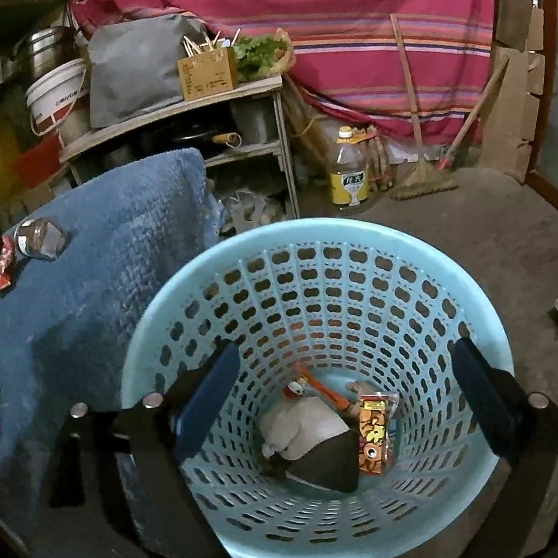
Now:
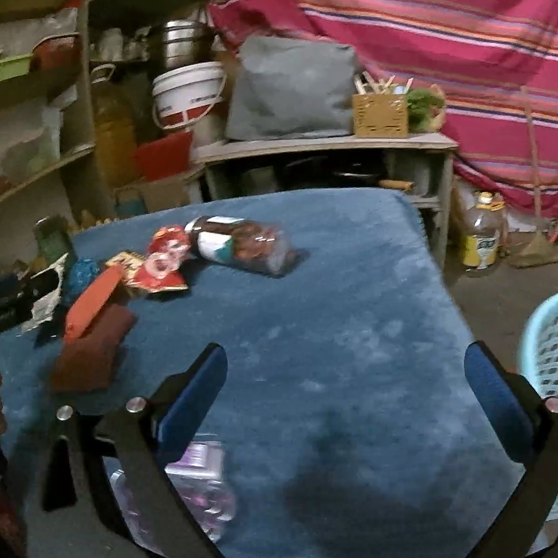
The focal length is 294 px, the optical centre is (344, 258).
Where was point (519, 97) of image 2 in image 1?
[388, 25]
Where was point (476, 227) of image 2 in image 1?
[339, 163]
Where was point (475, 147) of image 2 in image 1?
[339, 82]
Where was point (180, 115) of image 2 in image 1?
[49, 119]
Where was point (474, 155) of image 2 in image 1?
[339, 91]
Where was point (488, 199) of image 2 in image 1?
[348, 133]
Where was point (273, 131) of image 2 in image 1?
[123, 112]
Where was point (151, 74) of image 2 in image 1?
[24, 87]
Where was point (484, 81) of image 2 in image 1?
[344, 14]
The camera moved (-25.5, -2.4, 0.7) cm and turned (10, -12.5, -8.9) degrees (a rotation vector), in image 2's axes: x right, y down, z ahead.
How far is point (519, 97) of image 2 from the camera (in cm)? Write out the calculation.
Same point in image 1: (388, 25)
Lens distortion: too large to triangulate
Estimated depth ≈ 99.3 cm
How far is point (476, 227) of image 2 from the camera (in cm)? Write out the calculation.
Same point in image 1: (339, 163)
Lens distortion: too large to triangulate
Estimated depth ≈ 104.5 cm
